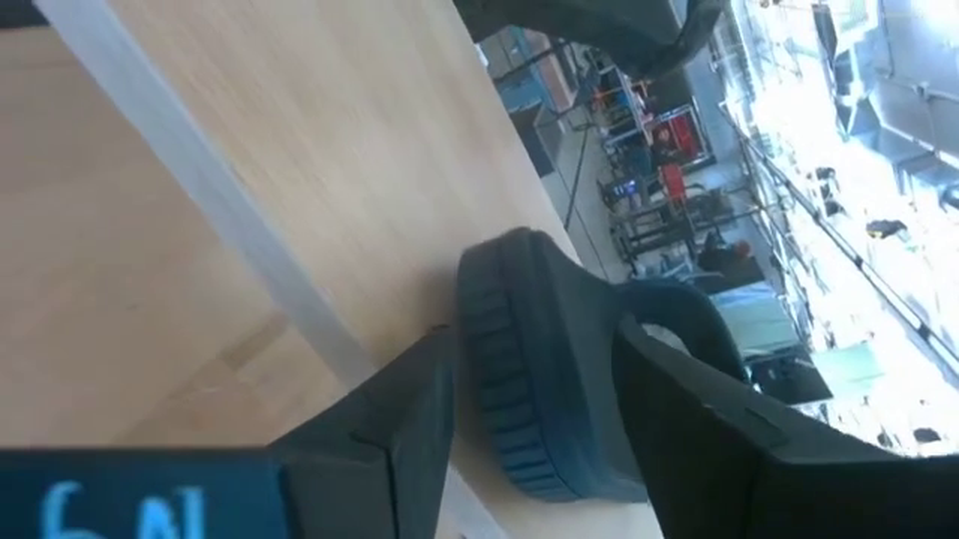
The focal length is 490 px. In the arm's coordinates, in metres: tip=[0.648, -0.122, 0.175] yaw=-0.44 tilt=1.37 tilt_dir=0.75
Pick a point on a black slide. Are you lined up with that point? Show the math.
Black slide: at (562, 375)
Where the gripper would land if lowered straight down: (74, 482)
Offset right in the image ≈ 0.018 m
Offset up in the image ≈ 0.003 m
Image right, in the arm's axes = (cos(yaw), sin(yaw)) = (cos(-0.44), sin(-0.44)) = (0.905, -0.426)
Image up, in the arm's axes = (-sin(yaw), cos(yaw)) = (0.426, 0.905)
Move = offset right × image right + offset up × image up = 0.018 × (0.905, -0.426) + 0.003 × (0.426, 0.905) = (0.018, -0.005) m
New position = tip + move = (0.648, -0.122) + (0.018, -0.005) = (0.666, -0.127) m
Length of the move = √(0.018² + (-0.005)²) = 0.019 m
Lined up (within 0.02 m)? 0.019 < 0.02, so yes
